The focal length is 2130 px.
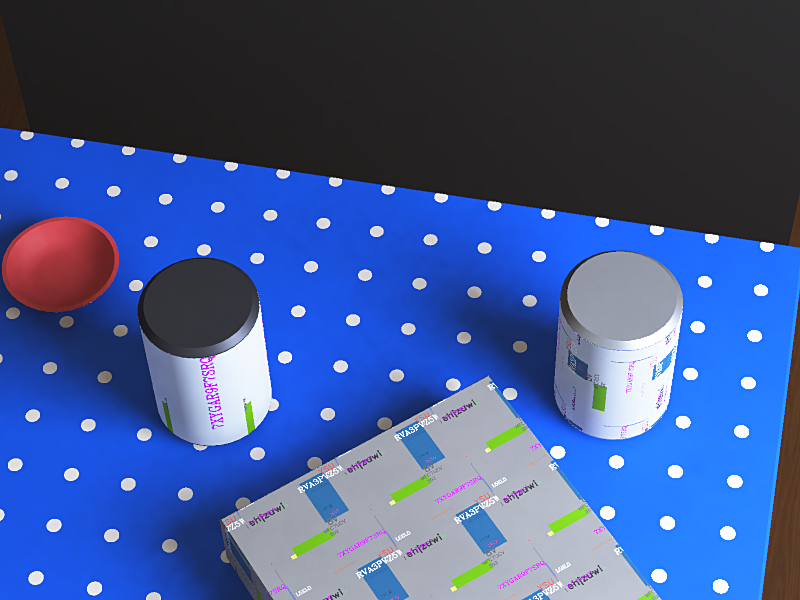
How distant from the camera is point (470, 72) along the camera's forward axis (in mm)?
1870

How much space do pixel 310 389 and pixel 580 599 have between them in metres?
0.247

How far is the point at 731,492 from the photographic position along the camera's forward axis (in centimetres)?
132.9

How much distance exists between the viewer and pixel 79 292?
142.3cm

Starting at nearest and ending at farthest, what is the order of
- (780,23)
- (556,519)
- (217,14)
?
(556,519)
(780,23)
(217,14)

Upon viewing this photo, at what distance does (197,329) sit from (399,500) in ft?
0.520

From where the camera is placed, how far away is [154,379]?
132.0cm

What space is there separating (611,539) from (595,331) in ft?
0.405

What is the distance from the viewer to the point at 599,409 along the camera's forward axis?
52.04 inches

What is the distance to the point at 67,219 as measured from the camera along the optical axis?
1.441 m

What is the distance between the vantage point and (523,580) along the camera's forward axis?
1.243 metres

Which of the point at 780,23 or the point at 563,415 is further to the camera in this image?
the point at 780,23

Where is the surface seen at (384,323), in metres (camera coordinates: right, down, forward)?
(-0.010, 0.016, 1.408)

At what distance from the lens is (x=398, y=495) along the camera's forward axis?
127.7cm

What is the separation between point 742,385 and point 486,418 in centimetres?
18.2

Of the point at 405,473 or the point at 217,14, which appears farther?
the point at 217,14

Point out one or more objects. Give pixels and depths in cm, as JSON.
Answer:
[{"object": "can", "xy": [616, 344], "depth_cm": 126.4}]

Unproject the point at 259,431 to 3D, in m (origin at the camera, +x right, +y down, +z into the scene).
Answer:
(-0.090, 0.084, 1.362)
